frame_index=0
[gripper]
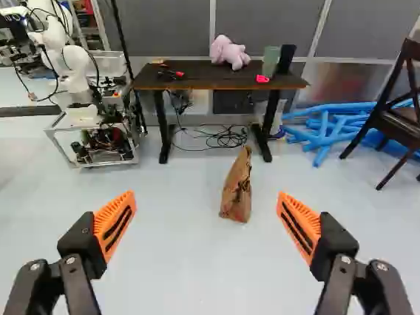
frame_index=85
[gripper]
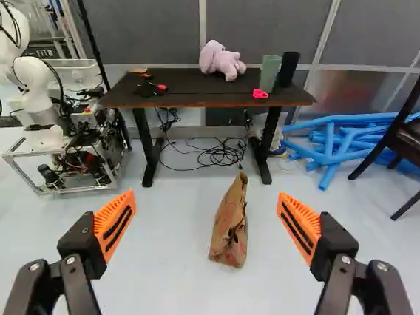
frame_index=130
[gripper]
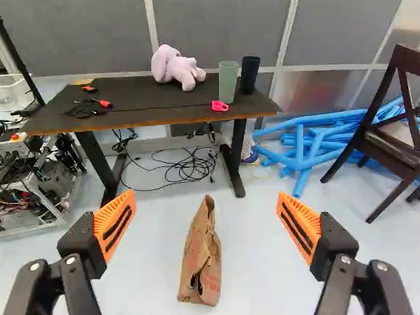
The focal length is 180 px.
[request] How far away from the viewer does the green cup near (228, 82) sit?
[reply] 79 centimetres
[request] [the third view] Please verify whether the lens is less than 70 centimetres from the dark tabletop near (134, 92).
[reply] no
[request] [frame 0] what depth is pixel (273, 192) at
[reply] 127 centimetres
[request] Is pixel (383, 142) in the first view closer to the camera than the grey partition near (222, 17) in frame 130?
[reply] no
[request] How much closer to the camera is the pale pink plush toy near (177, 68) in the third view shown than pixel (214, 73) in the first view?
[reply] 29 centimetres
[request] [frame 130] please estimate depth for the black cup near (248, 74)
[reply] 89 centimetres
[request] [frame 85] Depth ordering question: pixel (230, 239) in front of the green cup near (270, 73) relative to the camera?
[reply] yes
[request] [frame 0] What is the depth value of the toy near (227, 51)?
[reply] 130 centimetres
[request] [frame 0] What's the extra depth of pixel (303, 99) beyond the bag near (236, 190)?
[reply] 86 centimetres
